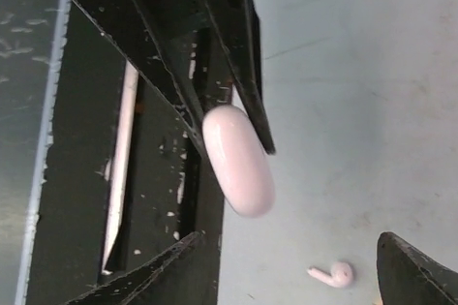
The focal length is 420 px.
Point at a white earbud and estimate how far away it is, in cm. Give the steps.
Position in the image: (338, 279)
Edges: (309, 274), (352, 274)
Size in pixels = 352 - 309 = 43 px
Physical size ≈ 3.1 cm
Distance = focal length · physical size / size in pixels = 420 · 3.1 / 43 = 30.3 cm
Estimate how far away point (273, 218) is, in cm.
31.5
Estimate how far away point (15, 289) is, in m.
0.324
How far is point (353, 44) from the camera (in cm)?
33.0
